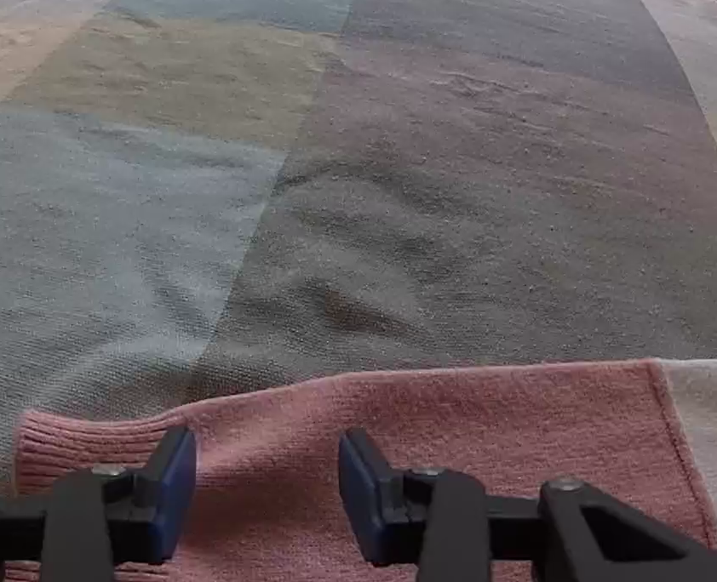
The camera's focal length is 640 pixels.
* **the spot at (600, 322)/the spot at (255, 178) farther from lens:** spot at (255, 178)
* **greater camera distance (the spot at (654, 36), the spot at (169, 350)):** spot at (654, 36)
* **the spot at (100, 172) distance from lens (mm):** 280
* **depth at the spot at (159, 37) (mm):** 370
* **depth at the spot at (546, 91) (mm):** 352
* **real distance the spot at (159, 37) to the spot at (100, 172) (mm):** 140
